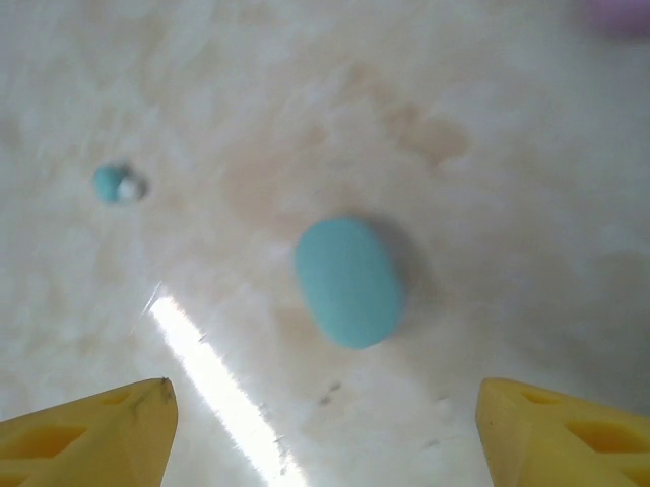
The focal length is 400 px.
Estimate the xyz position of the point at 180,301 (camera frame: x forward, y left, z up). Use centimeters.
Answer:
(21.2, 7.7, -2.9)

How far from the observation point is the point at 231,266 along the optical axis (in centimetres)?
21.0

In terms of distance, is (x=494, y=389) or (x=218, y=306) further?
(x=218, y=306)

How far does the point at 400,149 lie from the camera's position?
0.20m

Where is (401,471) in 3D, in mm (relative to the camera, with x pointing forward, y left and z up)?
(181, -35, -102)

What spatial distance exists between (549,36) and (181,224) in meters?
0.21

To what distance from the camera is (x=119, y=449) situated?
70 mm

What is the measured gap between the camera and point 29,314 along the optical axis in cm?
22.9

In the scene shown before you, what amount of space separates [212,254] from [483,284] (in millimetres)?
137

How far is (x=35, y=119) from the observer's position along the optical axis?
247 millimetres

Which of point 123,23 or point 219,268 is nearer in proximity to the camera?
point 219,268

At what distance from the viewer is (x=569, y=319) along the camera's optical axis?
6.94 inches

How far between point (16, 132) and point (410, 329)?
26.6 cm

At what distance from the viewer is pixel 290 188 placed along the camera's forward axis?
209 millimetres

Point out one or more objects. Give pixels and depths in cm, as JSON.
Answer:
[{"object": "cyan oval plastic charging case", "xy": [348, 281], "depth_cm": 17.0}, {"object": "small rounded cyan plastic earbud", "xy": [114, 184], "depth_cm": 21.7}]

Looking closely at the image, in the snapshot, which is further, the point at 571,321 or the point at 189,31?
the point at 189,31

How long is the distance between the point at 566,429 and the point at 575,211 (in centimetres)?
14.5

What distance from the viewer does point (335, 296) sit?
6.68 inches
